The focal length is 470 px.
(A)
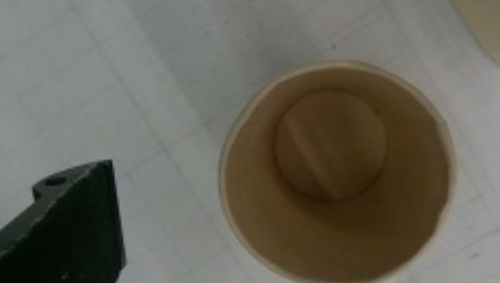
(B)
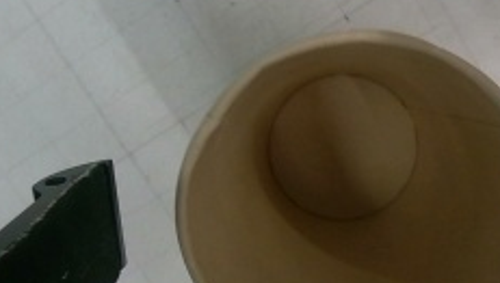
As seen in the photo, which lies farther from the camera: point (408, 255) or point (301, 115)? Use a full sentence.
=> Comparing how far point (408, 255) and point (301, 115) are from the camera, the farther is point (301, 115).
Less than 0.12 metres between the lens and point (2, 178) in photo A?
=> no
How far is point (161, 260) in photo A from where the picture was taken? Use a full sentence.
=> The distance from the camera to point (161, 260) in photo A is 0.24 metres.
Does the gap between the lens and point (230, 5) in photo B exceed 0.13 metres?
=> yes
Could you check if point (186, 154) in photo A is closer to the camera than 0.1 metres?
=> no
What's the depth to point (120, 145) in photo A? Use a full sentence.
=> Judging by eye, point (120, 145) in photo A is 0.23 metres from the camera.
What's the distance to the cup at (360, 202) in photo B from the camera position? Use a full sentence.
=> The cup at (360, 202) in photo B sits 0.17 metres from the camera.
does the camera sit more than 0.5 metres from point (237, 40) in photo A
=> no
